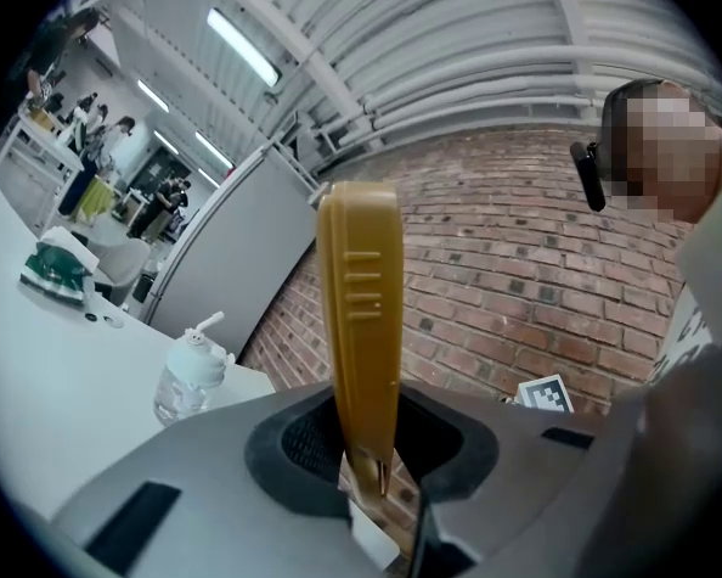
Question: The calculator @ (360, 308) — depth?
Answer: The camera is 6.5 cm from the calculator @ (360, 308).

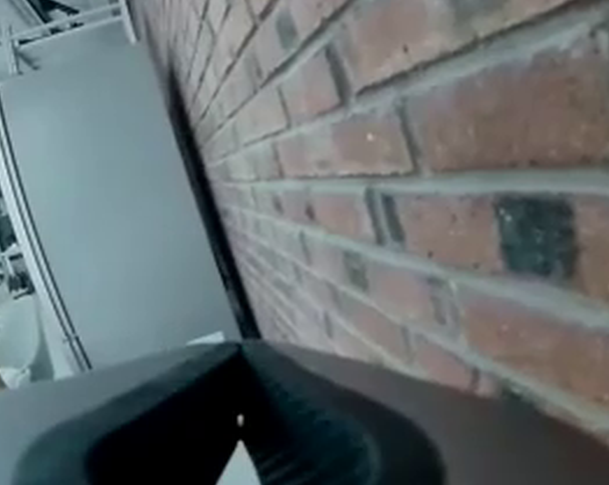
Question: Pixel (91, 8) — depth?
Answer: The camera is 189.7 cm from pixel (91, 8).

